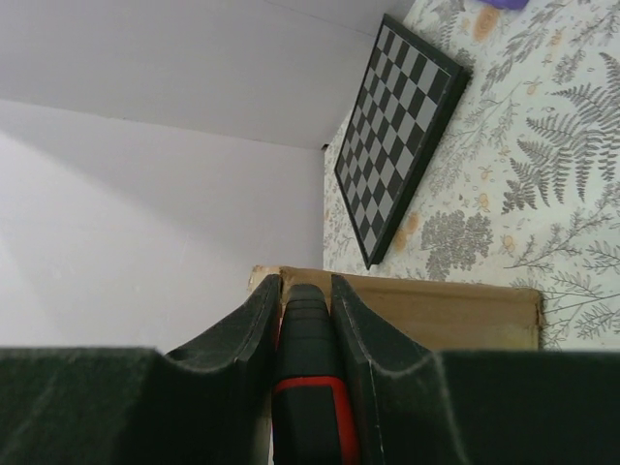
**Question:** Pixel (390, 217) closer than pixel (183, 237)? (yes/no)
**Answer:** yes

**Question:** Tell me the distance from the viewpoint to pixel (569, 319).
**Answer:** 28.2 cm

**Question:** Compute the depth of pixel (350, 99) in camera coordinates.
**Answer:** 86.3 cm

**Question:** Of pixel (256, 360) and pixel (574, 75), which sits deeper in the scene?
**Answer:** pixel (574, 75)

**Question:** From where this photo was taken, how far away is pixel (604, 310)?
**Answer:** 25.7 cm

